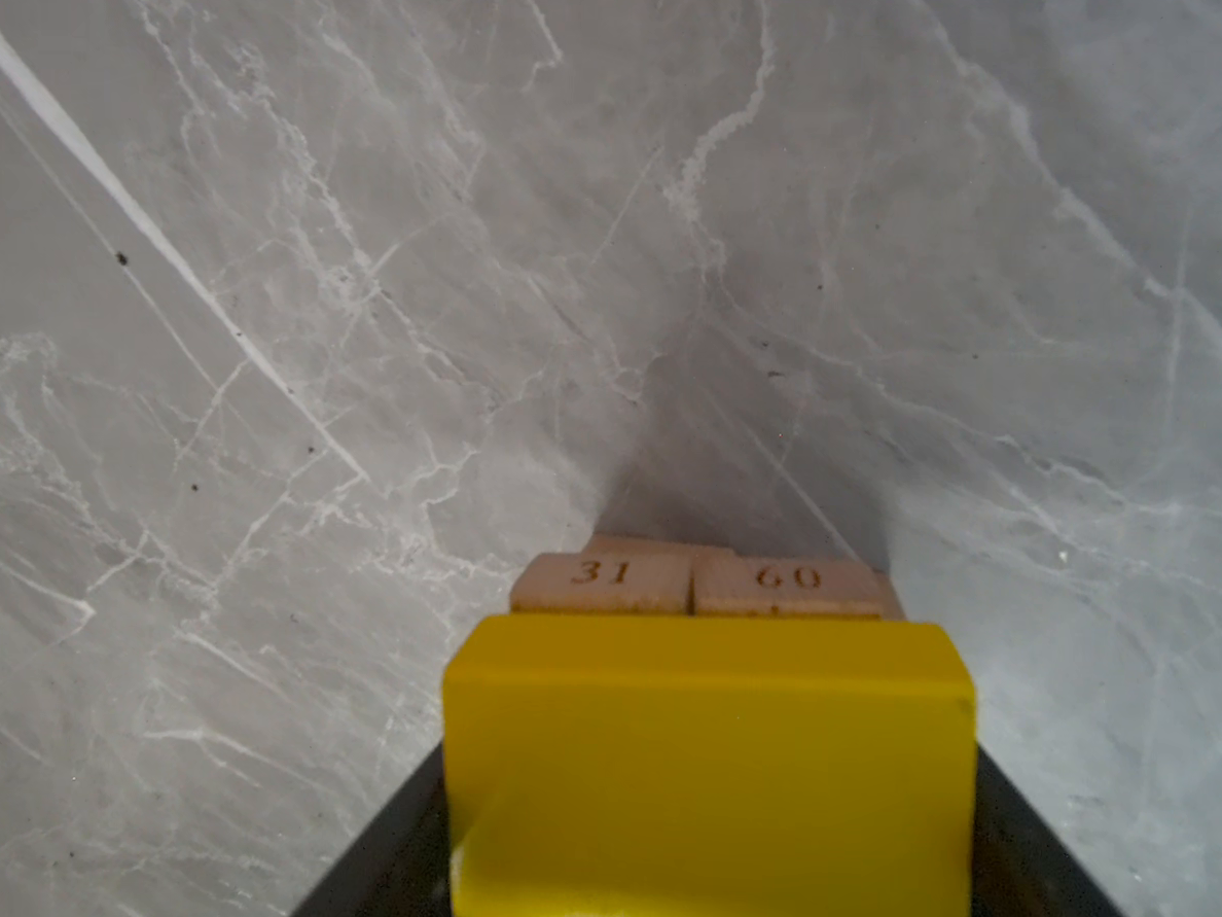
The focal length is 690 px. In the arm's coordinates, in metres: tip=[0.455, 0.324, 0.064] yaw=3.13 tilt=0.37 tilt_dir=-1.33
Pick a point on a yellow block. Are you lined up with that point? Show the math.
Yellow block: pixel (705, 773)
Where the gripper would land: (698, 767)
Offset right in the image ~ 0.003 m
Offset up in the image ~ 0.009 m
Image right, in the arm's axes = (cos(yaw), sin(yaw)) = (cos(3.13), sin(3.13)) = (-1.000, 0.012)
Image up, in the arm's axes = (-sin(yaw), cos(yaw)) = (-0.012, -1.000)
Move = offset right * image right + offset up * image up = 0.003 * (-1.000, 0.012) + 0.009 * (-0.012, -1.000) = (-0.003, -0.009) m
Target = tip + move = (0.455, 0.324) + (-0.003, -0.009) = (0.452, 0.315) m
Distance to move = sqrt((-0.003)**2 + (-0.009)**2) = 0.009 m
Lined up (within 0.02 m)? 0.009 < 0.02, so yes
